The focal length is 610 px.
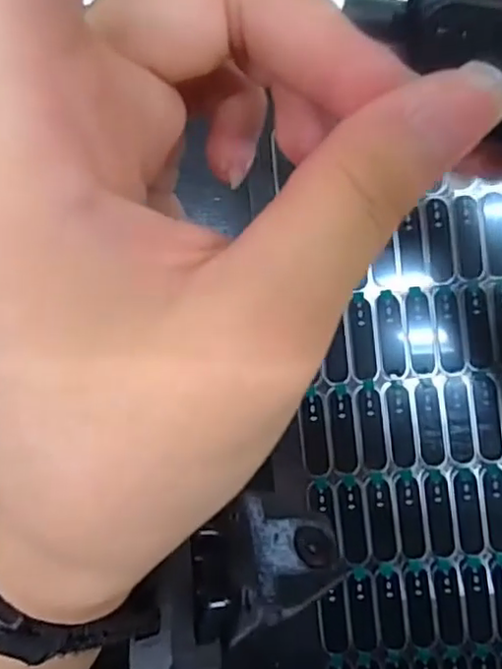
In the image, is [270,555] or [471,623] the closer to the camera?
[270,555]

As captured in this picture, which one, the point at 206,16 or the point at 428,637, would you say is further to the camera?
the point at 428,637

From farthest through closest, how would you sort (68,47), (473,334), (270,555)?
(473,334) > (270,555) > (68,47)

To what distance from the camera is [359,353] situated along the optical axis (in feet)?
0.93

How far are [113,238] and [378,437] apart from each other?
230mm

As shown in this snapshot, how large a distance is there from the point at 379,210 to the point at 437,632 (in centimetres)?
26.8

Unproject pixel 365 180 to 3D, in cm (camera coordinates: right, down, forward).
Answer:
(1.6, -2.2, 8.2)

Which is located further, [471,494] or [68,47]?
[471,494]

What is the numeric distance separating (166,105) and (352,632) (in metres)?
0.27

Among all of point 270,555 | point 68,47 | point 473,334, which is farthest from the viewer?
point 473,334

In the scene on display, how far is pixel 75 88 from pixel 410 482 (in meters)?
0.26

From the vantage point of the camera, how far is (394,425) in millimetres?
284

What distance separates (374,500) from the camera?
28.8 centimetres

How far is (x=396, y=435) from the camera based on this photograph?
11.19 inches

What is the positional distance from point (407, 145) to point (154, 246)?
3.8 cm

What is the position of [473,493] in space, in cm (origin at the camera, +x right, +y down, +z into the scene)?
(10.1, 7.1, 28.4)

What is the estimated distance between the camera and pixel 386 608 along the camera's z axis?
0.29 meters

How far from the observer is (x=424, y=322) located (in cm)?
27.7

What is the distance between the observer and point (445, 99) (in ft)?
0.27

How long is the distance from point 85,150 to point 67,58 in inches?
0.41

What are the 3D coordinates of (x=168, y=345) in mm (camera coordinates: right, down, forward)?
(-11, 1, 79)

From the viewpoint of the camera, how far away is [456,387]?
28.0cm

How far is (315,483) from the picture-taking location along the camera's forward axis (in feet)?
0.94
